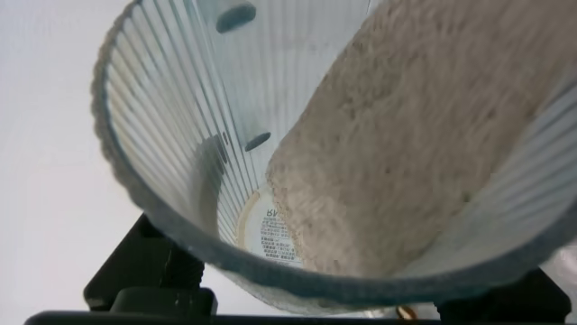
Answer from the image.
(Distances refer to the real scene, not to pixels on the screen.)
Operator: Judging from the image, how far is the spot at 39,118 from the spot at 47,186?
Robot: I get 8.5 cm.
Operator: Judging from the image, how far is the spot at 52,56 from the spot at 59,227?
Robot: I get 21.2 cm.
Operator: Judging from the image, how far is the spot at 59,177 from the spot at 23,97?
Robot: I get 10.3 cm.
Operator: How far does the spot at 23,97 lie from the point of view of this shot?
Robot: It's roughly 34.4 cm from the lens.
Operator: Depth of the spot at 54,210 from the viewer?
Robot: Around 37.0 cm.
